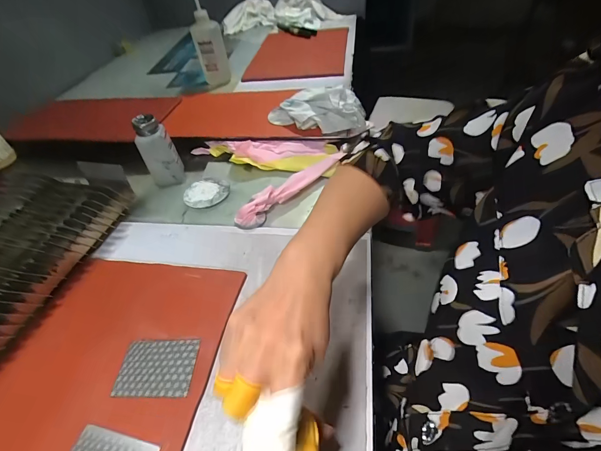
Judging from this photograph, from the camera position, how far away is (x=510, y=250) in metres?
0.197

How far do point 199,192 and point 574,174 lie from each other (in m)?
0.536

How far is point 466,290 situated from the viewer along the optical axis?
206 mm

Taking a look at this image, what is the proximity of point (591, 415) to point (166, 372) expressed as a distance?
0.358m

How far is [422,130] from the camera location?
30.0 centimetres

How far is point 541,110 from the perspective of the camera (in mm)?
189

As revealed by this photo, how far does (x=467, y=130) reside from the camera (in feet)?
0.841

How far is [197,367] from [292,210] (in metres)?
0.286

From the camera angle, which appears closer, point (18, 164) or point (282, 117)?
point (282, 117)

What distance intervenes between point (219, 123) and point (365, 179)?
740mm

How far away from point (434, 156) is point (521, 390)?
0.594ft

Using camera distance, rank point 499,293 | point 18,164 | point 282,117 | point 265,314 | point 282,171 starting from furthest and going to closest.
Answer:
point 18,164, point 282,117, point 282,171, point 265,314, point 499,293

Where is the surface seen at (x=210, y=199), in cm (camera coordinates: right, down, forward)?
(-16.4, -4.8, 56.9)

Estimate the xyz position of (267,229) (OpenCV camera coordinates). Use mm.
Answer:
(-53, 6, 500)

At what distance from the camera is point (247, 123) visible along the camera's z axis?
0.925m

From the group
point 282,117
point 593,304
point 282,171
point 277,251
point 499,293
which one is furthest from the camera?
point 282,117

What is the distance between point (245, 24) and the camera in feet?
4.368

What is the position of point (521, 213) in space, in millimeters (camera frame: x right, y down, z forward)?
(140, -8, 198)

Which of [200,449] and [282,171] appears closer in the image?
[200,449]

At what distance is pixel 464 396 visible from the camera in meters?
0.188

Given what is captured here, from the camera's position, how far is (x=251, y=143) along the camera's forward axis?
641 millimetres

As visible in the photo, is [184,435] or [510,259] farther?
[184,435]
